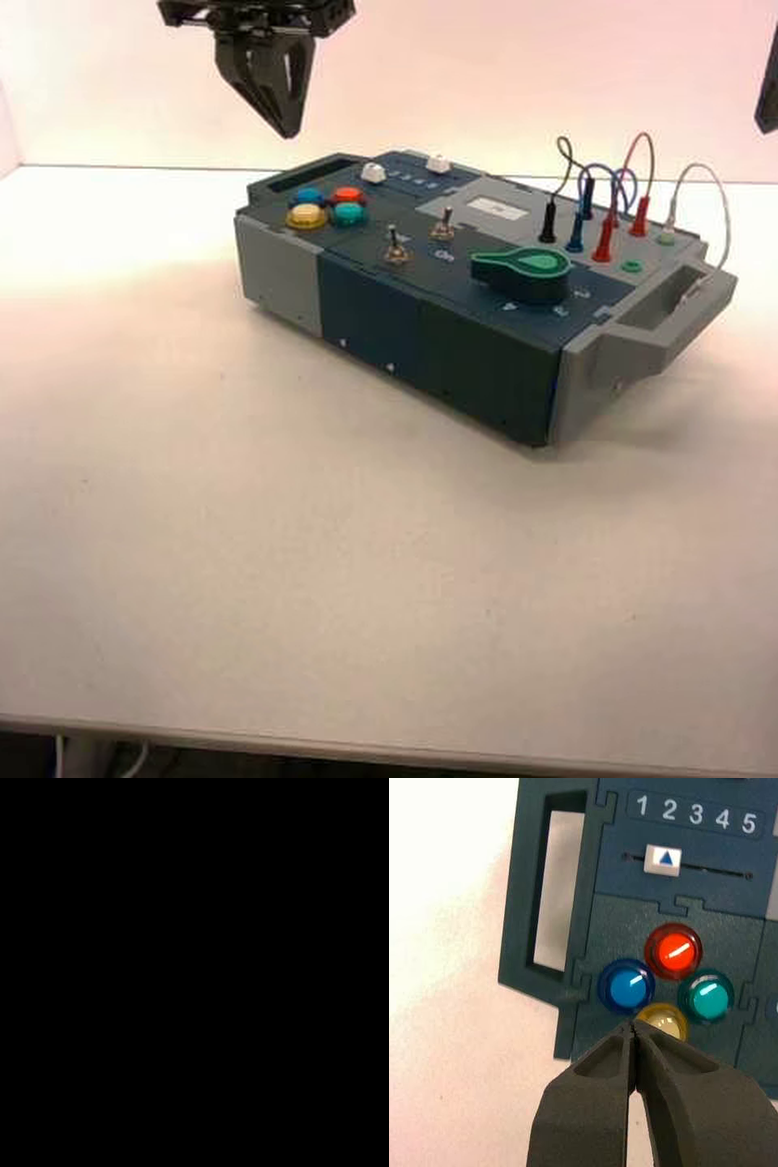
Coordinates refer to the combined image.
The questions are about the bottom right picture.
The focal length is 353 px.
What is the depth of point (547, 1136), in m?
0.069
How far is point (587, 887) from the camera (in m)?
0.195
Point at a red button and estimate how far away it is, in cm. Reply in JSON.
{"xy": [672, 950], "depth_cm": 19.4}
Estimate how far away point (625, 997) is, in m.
0.196
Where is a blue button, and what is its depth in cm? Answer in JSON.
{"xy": [625, 987], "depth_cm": 19.5}
